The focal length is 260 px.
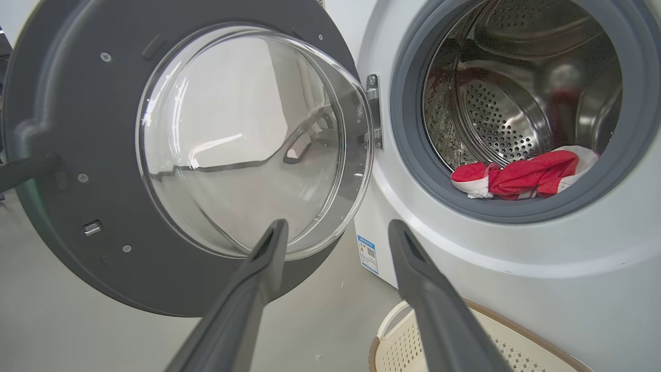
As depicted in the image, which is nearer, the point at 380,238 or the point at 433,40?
the point at 433,40

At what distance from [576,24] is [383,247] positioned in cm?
58.6

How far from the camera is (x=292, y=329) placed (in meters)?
0.634

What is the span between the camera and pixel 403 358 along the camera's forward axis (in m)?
0.481

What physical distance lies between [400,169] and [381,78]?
6.65 inches

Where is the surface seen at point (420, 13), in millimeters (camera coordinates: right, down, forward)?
(128, -272, 350)

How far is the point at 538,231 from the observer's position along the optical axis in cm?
34.3

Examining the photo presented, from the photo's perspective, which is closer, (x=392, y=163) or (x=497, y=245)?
(x=497, y=245)

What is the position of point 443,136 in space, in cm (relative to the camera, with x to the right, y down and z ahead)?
(31.2, -19.1, 68.9)

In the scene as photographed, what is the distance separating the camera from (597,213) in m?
0.282

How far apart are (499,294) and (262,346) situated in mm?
517

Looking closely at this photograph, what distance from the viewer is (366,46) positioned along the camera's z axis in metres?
0.434

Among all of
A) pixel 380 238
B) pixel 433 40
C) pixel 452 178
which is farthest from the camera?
pixel 380 238

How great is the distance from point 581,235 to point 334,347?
0.497m

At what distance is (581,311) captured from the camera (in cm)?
31.9

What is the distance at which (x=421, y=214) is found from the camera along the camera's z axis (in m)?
0.502

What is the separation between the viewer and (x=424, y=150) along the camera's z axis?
19.42 inches

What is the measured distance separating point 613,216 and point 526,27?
467mm

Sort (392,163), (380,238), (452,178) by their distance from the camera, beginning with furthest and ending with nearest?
(380,238) → (392,163) → (452,178)

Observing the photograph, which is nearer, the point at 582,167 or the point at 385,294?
the point at 582,167

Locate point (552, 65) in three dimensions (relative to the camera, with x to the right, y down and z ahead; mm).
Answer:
(473, -297, 513)

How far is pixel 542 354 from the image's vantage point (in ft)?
1.225

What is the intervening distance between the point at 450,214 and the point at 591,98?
38.3 centimetres
